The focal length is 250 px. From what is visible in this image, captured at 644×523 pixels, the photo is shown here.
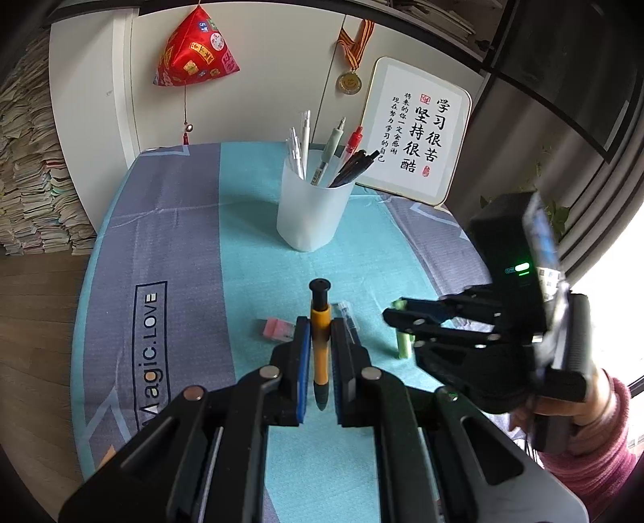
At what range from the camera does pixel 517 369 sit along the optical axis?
0.091 metres

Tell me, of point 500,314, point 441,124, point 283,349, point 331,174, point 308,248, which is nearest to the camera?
point 283,349

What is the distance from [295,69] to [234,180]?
383 mm

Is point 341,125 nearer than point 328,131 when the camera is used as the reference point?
Yes

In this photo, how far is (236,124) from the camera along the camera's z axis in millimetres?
558

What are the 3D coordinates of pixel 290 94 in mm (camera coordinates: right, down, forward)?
(-85, -436, 529)

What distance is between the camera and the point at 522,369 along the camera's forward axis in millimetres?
88

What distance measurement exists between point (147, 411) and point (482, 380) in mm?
246

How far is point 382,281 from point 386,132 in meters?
0.249

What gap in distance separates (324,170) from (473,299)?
202 mm

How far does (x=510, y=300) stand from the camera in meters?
0.089

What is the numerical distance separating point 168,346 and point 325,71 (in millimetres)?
661

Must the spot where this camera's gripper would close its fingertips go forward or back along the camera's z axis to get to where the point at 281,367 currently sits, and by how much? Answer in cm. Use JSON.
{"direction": "back", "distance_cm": 4.6}

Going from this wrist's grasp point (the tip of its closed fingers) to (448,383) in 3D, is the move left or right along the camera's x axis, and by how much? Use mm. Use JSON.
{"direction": "right", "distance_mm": 72}

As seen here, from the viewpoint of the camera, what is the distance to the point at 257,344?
0.692 feet

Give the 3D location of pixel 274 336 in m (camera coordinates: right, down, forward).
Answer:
(-0.044, 0.066, 0.210)

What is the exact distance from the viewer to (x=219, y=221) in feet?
0.940

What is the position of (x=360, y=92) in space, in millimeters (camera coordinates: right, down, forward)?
(100, -468, 558)

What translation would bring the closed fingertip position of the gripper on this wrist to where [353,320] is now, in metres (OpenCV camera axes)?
(0.031, 0.025, 0.117)

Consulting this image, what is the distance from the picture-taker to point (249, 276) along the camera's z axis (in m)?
0.252

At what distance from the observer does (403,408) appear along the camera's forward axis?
6.1 cm

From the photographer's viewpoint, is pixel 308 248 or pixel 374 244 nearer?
pixel 308 248

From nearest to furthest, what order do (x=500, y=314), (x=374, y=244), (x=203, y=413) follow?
(x=203, y=413), (x=500, y=314), (x=374, y=244)

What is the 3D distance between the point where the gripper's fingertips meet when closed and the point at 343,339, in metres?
0.030

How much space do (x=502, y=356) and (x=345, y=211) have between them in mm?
284

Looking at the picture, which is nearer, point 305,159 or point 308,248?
point 305,159

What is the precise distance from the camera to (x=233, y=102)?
1.651 ft
